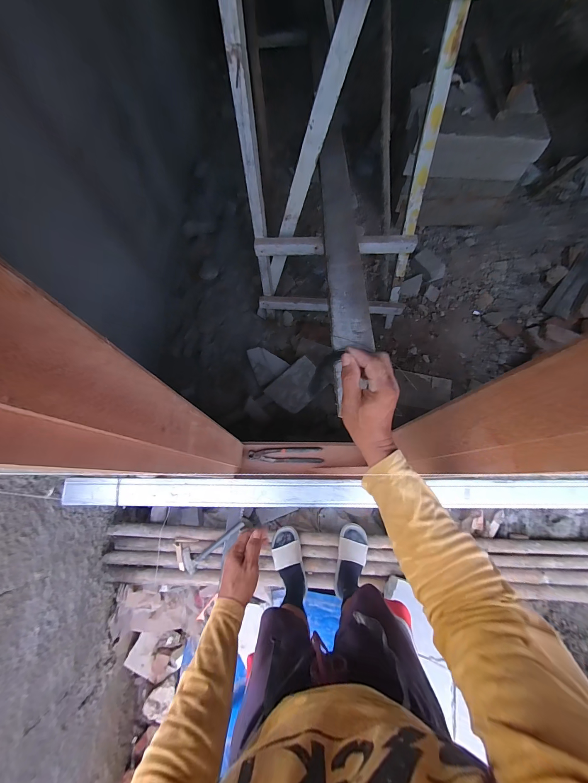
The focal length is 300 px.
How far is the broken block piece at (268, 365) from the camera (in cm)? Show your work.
Edge pixels: (250, 348), (274, 380)
Physical size parallel to the image plane ≈ 20.6 cm
Size in pixels = √((274 - 250)² + (380 - 348)²) = 40 px
Distance = focal length · physical size / size in pixels = 300 · 20.6 / 40 = 154.5 cm
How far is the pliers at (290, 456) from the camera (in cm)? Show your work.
Edge pixels: (247, 457), (322, 457)
Physical size parallel to the image plane ≈ 22.4 cm
Size in pixels = 322 - 247 = 75 px
Distance = focal length · physical size / size in pixels = 300 · 22.4 / 75 = 89.6 cm
